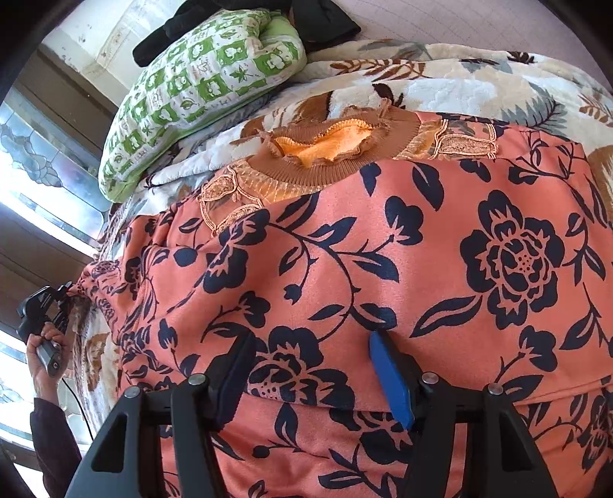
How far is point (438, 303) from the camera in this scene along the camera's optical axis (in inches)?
4.16

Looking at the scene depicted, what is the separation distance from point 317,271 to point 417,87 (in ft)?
0.714

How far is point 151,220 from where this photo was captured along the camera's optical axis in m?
0.265

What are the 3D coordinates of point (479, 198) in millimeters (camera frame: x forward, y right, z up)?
(107, 99, 42)

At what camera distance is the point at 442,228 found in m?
0.110

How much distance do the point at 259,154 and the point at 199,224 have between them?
9.2cm

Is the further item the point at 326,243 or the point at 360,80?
the point at 360,80

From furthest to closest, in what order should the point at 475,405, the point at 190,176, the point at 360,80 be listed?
the point at 190,176
the point at 360,80
the point at 475,405

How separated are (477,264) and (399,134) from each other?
126mm

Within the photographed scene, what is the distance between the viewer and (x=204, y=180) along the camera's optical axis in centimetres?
27.3

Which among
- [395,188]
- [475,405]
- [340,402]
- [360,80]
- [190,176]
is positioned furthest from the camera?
[190,176]

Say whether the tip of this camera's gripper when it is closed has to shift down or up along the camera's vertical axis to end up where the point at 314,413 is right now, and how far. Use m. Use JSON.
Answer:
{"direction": "down", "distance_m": 0.039}

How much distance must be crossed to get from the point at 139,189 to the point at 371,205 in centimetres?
50.8

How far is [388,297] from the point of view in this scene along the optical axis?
118 mm

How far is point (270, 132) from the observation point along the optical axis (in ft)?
0.728

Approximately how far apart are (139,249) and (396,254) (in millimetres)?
293

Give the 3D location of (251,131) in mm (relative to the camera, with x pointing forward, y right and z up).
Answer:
(253, -75, 175)

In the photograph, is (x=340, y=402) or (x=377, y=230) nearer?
(x=340, y=402)

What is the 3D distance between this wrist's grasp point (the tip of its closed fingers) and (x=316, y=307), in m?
0.016

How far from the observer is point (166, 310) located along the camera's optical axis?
165 mm

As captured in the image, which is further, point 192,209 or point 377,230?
point 192,209

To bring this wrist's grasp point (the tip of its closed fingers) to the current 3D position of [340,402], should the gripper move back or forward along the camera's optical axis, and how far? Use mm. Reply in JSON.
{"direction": "back", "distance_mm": 28}

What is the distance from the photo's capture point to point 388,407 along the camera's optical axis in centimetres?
9.3

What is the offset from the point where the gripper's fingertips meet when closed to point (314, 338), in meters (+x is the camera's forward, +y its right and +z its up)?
(-0.004, 0.001, -0.001)

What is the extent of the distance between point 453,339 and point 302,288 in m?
0.088

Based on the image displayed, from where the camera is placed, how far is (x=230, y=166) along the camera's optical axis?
215 mm

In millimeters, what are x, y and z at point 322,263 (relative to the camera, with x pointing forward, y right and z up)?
(136, 6, 4)
